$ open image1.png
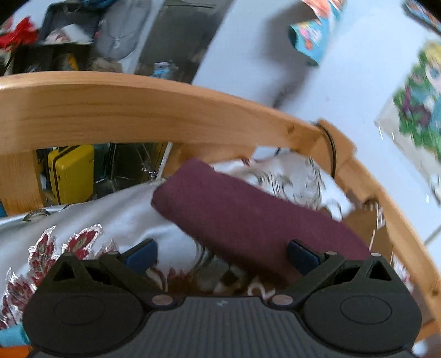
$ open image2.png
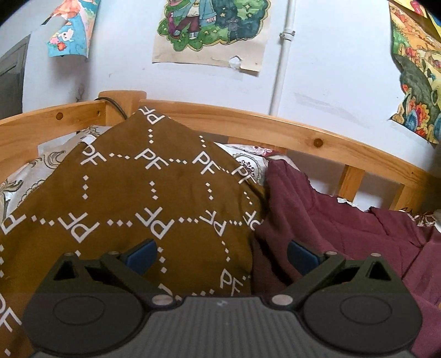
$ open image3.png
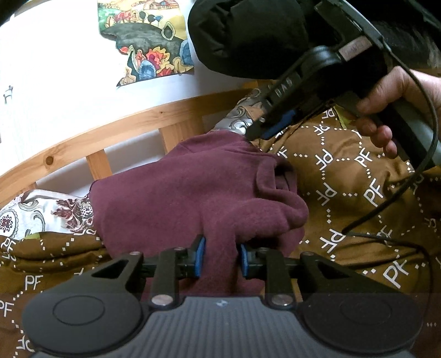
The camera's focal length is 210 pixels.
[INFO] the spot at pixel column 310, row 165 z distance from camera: 301 millimeters
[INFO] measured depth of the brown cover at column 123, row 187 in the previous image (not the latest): 177 millimeters
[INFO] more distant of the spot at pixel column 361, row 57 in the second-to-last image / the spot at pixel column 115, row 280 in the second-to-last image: the spot at pixel column 361, row 57 in the second-to-last image
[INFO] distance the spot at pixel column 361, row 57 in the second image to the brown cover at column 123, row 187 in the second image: 541 millimeters
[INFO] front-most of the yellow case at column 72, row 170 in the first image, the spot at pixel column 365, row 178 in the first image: the spot at pixel column 365, row 178 in the first image
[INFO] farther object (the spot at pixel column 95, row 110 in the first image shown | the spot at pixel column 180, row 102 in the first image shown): the spot at pixel column 180, row 102 in the first image shown
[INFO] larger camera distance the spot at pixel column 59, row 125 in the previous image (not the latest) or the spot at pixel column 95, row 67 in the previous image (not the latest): the spot at pixel column 95, row 67 in the previous image (not the latest)
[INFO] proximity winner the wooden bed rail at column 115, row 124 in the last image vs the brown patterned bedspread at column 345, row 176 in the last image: the brown patterned bedspread
